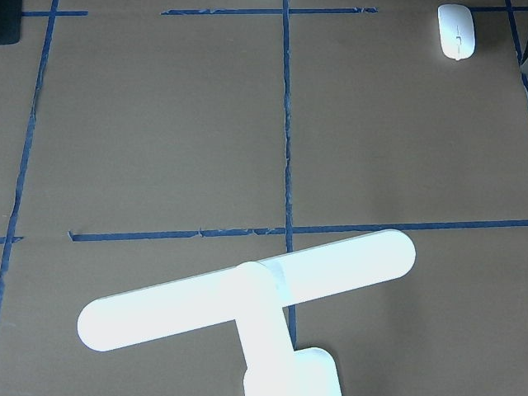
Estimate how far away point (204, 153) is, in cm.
88.0
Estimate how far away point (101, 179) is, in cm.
85.3
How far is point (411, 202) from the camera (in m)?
0.86
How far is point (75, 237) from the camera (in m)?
0.82
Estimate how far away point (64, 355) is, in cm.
74.9
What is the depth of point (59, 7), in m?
0.97
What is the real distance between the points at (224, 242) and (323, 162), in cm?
19.3
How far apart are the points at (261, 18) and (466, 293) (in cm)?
56.6
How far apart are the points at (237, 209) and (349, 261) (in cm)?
40.0
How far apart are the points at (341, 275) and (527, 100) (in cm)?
60.3
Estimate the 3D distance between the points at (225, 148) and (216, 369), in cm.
32.4
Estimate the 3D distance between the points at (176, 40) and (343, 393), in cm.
61.8
